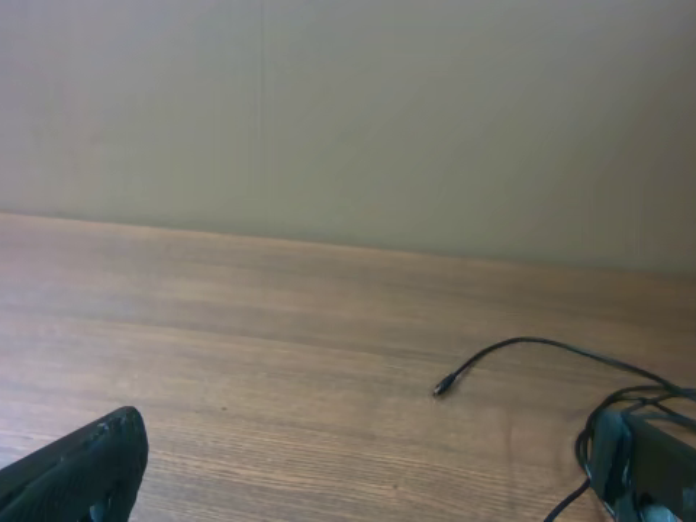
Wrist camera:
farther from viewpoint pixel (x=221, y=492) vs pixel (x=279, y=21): pixel (x=279, y=21)
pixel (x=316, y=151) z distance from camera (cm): 61
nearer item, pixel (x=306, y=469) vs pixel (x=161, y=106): pixel (x=306, y=469)
